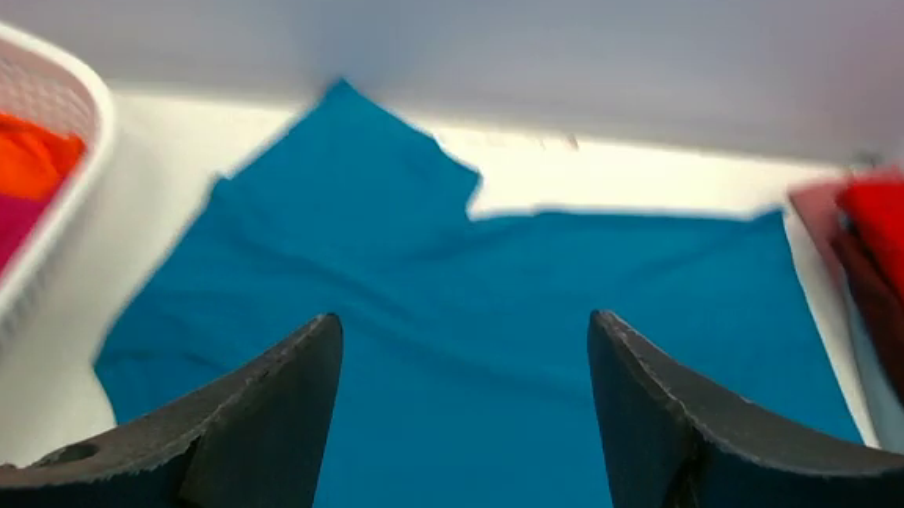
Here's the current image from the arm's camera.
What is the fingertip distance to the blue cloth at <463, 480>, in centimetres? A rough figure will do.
32cm, roughly.

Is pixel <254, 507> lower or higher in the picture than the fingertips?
In the picture, pixel <254, 507> appears lower than the fingertips.

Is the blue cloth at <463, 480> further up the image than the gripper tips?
No.

